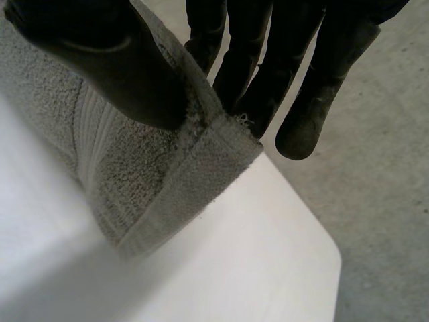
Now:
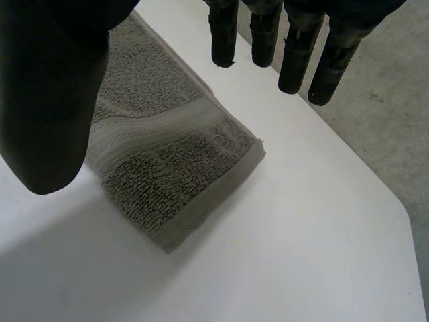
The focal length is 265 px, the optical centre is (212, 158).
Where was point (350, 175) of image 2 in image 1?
[290, 222]
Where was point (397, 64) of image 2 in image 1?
[335, 131]
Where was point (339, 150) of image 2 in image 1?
[285, 198]
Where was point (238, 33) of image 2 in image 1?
hidden
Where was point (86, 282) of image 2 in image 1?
[44, 307]
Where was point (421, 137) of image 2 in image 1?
[353, 192]
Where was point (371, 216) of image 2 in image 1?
[299, 260]
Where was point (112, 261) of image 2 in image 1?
[65, 292]
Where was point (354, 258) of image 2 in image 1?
[271, 297]
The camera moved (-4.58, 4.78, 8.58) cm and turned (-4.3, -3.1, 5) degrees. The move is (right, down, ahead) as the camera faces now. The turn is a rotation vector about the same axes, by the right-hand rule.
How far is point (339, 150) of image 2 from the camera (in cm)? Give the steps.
In image 1: (285, 198)
Lens distortion: small
With the camera's turn undone = (285, 198) rotated by (4.3, 3.1, -5) degrees = (302, 171)
Parallax in x = 302 - 339 = -37 px
Pixels from centre = 302 - 212 = 90 px
Depth = (focal length * move right - pixels from centre * move ahead) / parallax = (265 * (-4.58) - 90 * 8.58) / (-37) = (-1213.7 - 772.2) / (-37) = -1985.9 / (-37) = 53.7 cm
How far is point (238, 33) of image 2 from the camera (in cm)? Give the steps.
In image 1: hidden, so can't triangulate
Depth by eye ~ 63.6 cm
